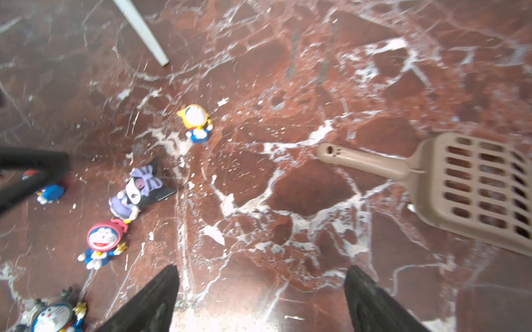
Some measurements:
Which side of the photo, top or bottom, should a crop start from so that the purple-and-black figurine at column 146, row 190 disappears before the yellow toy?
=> bottom
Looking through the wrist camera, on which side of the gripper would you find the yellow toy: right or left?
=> left
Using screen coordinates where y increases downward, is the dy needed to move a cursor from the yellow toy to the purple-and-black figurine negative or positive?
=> positive
